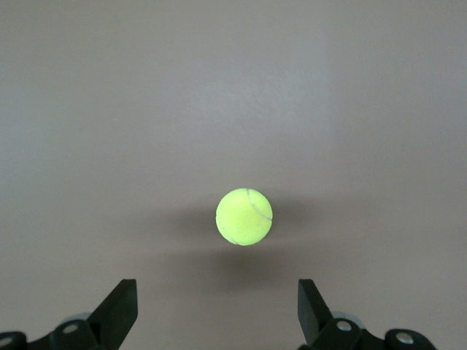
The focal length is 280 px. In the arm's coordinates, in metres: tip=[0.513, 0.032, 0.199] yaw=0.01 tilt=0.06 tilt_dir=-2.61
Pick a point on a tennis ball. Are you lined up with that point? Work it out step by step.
Tennis ball: at (244, 213)
Where the gripper would land: (233, 215)
Error right in the image ≈ 0.012 m
Error up in the image ≈ 0.003 m
Image right, in the arm's axes = (cos(yaw), sin(yaw)) = (cos(0.01), sin(0.01)) = (1.000, 0.010)
Image up, in the arm's axes = (-sin(yaw), cos(yaw)) = (-0.010, 1.000)
Move = error right * image right + error up * image up = 0.012 * (1.000, 0.010) + 0.003 * (-0.010, 1.000) = (0.012, 0.003) m
Goal = tip + move = (0.513, 0.032) + (0.012, 0.003) = (0.525, 0.035) m
Distance to move = sqrt(0.012^2 + 0.003^2) = 0.012 m
Lined up (within 0.02 m)? 0.012 < 0.02, so yes
